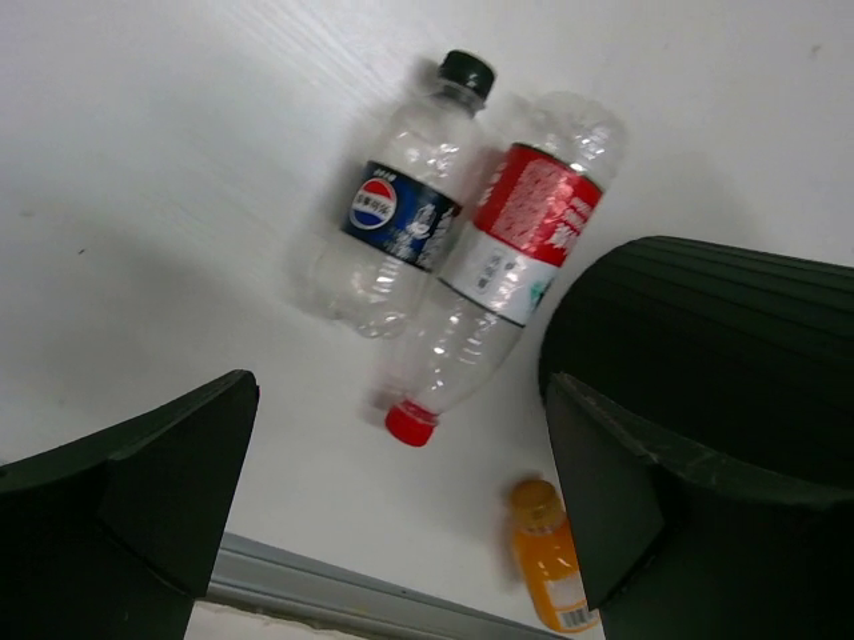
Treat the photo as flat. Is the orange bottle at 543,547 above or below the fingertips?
Below

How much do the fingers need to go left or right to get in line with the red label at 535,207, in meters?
Right 0.068 m

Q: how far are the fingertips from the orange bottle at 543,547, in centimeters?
32.6 cm

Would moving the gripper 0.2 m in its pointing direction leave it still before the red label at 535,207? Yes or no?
No

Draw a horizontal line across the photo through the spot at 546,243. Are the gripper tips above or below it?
Below

